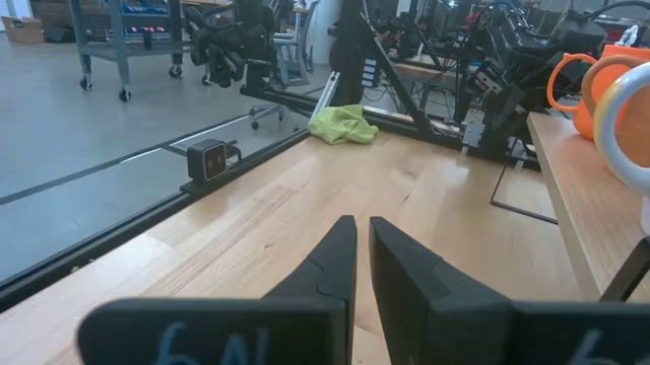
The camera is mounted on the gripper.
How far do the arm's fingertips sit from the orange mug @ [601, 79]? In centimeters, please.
28.4 centimeters.
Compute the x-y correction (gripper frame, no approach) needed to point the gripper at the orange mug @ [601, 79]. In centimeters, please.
21.3 centimeters right, 4.1 centimeters up.
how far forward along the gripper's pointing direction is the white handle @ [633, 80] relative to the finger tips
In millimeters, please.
68 millimeters.
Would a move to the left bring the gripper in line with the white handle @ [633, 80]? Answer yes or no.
No.
